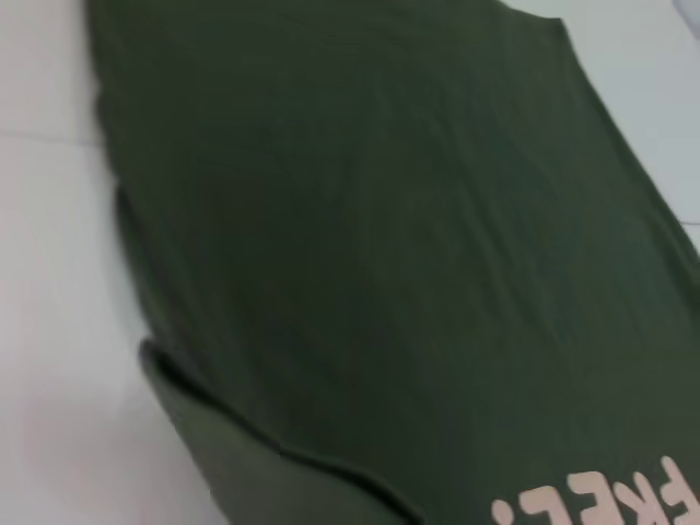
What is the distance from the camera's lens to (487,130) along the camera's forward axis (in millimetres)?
552

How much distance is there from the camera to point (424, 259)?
42.7cm

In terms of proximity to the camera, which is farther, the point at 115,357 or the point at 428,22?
the point at 428,22

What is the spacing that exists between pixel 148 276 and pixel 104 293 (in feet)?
0.070

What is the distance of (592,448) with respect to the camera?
407 mm

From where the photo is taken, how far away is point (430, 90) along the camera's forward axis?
54.2cm

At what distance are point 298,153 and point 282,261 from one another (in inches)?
3.47

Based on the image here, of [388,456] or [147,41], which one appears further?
[147,41]

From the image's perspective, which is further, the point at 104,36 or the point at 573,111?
the point at 573,111

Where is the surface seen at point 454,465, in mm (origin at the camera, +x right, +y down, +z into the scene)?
(58, 104, 350)

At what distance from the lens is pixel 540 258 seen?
48.9 cm

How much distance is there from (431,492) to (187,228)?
18.3 cm

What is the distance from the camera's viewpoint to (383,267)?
0.404 m

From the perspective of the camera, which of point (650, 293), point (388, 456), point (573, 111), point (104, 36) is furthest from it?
point (573, 111)

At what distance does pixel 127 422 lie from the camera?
0.280 metres

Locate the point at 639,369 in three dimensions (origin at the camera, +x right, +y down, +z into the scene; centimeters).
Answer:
(20.9, 7.2, 47.3)

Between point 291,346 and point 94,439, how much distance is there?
0.346 ft

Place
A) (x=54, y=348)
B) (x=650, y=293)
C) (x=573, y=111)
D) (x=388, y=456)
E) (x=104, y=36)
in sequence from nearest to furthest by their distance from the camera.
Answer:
(x=54, y=348)
(x=388, y=456)
(x=104, y=36)
(x=650, y=293)
(x=573, y=111)

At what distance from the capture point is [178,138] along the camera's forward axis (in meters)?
0.379

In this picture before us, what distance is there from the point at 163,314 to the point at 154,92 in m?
0.149

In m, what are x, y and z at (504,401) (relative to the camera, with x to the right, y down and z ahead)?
(0.095, 0.080, 0.393)

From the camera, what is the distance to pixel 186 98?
398mm

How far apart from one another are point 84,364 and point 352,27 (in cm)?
35.6
